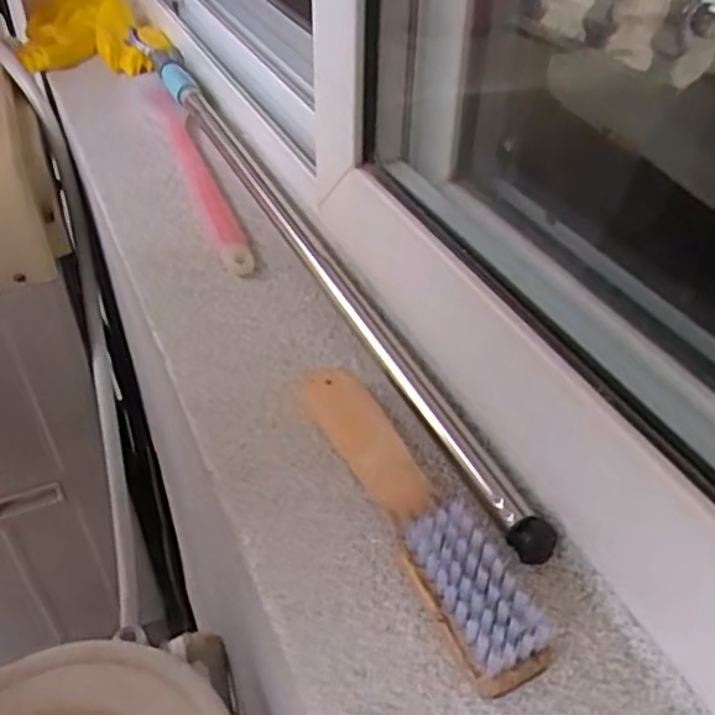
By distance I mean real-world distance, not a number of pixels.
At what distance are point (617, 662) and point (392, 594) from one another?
0.101 m

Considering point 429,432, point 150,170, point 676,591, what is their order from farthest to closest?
point 150,170
point 429,432
point 676,591

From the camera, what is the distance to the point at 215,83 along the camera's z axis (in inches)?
27.10

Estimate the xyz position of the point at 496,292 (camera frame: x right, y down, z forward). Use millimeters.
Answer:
(64, -30, 342)

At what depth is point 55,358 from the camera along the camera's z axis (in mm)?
791

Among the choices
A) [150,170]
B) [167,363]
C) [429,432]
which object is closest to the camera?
[429,432]

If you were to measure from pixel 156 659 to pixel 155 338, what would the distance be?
0.201 m

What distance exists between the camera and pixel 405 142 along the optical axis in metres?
0.435

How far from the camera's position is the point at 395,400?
0.430m

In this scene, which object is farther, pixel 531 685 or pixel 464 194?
pixel 464 194

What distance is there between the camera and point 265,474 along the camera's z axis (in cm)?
39.8

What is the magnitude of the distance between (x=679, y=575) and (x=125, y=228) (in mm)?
465

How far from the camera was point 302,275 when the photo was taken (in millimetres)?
513

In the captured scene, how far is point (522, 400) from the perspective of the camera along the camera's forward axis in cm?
34.3

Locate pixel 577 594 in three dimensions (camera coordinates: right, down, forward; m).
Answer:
(0.101, 0.109, 0.342)

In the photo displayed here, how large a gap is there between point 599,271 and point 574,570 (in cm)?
14.1

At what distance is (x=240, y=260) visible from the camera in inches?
20.75

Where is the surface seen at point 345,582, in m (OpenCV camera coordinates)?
(-0.006, 0.106, 0.350)

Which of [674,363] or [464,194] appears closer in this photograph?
[674,363]

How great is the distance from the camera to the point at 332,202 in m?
0.485

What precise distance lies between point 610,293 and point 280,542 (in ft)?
0.649

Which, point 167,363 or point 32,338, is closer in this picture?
point 167,363

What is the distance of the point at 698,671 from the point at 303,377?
25.4 centimetres
